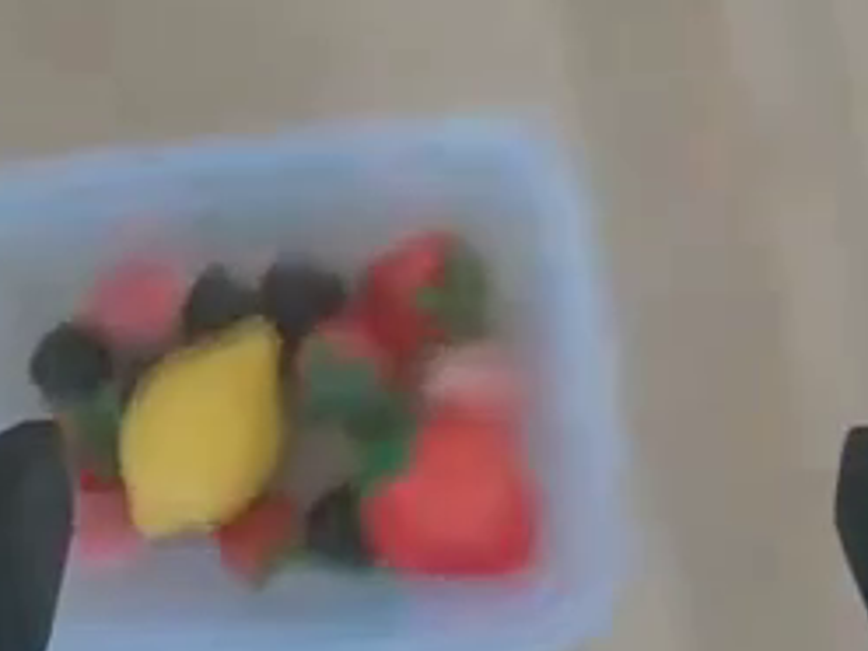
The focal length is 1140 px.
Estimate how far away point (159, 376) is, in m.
0.312
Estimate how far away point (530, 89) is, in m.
0.341
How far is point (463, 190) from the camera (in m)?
0.290
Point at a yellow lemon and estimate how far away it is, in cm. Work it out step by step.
Position in the image: (204, 421)
Edge pixels: (196, 343), (205, 529)
Apparent size = √((205 − 196)² + (529 − 343)²) = 186 px
Physical size ≈ 5.0 cm
Depth = focal length × physical size ÷ apparent size = 1140 × 5.0 ÷ 186 = 30.6 cm
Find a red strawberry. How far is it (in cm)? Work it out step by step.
Position in the image: (453, 502)
Edge pixels: (365, 493), (530, 493)
Apparent size = 530 − 365 = 165 px
Physical size ≈ 4.4 cm
Depth = focal length × physical size ÷ apparent size = 1140 × 4.4 ÷ 165 = 30.4 cm
